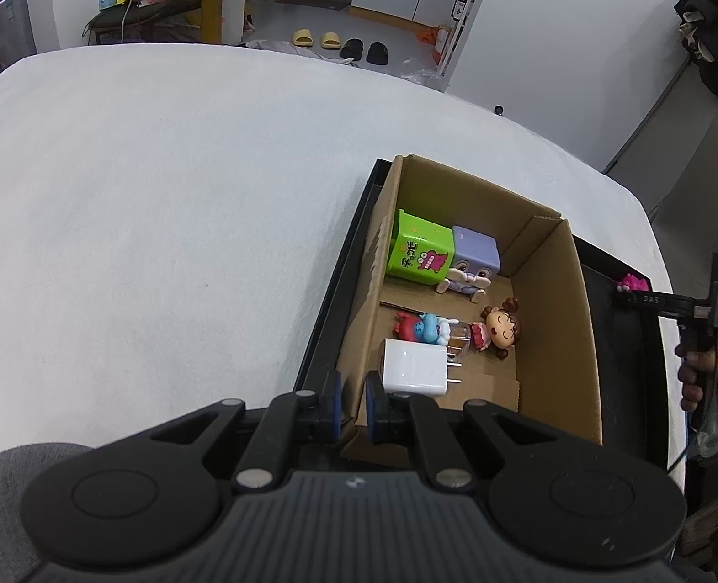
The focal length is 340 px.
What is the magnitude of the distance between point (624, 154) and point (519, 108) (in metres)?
0.566

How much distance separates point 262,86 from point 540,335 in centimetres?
46.7

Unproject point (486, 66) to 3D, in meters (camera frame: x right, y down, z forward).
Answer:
(0.523, -0.929, 1.113)

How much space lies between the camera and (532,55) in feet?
3.274

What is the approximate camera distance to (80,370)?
0.632 ft

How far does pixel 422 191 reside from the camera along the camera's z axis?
250 mm

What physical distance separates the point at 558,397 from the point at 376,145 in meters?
0.331

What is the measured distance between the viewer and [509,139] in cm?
47.7

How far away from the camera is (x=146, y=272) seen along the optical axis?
245mm

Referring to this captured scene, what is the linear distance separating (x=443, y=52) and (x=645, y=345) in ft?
5.529

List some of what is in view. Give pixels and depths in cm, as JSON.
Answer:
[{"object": "tray", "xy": [344, 285], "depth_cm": 26.9}, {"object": "white charger", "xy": [415, 372], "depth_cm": 21.0}, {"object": "cardboard box", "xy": [554, 312], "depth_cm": 22.7}, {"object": "purple cube toy", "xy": [476, 253], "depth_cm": 25.4}, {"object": "green cube toy", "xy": [419, 253], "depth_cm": 24.4}, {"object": "girl figurine", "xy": [499, 331], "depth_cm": 24.2}]

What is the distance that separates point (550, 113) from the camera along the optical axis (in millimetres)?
1183

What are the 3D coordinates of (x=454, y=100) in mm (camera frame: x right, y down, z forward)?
(163, -327, 504)

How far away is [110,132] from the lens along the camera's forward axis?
0.323 m

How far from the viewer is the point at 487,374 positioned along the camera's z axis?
0.822ft

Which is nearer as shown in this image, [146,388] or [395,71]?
[146,388]

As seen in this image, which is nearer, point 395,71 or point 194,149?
point 194,149

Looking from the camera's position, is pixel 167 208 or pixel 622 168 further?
pixel 622 168
